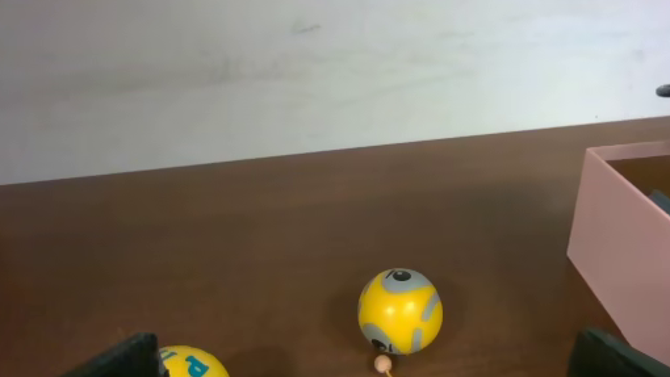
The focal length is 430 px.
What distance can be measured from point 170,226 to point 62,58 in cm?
27.8

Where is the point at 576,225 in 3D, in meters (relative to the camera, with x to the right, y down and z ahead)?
(0.201, 0.030, 0.337)

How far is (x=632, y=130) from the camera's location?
560 millimetres

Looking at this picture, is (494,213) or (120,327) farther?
(494,213)

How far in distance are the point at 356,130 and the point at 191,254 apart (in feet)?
0.949

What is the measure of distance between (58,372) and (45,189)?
39.9 cm

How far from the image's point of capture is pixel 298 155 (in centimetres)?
62.8

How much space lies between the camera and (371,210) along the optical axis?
18.42 inches

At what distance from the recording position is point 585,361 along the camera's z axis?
3.32 inches

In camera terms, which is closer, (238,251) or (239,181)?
(238,251)

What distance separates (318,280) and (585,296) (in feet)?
0.715

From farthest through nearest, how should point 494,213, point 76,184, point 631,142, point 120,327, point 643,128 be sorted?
point 76,184, point 643,128, point 631,142, point 494,213, point 120,327

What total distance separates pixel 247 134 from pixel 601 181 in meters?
0.460

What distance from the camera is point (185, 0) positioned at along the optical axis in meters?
0.542

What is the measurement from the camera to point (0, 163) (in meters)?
0.649

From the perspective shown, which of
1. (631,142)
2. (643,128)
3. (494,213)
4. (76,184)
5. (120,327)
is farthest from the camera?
(76,184)

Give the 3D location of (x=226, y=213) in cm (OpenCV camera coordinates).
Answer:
(-12.4, 2.9, 50.5)

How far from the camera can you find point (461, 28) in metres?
0.547

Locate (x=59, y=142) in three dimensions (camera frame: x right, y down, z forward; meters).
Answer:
(-0.384, -0.064, 0.631)

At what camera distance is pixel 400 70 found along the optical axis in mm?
574

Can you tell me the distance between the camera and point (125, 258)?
45.0 cm

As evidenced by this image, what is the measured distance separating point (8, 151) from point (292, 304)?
0.531 m

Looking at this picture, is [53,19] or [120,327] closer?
[120,327]
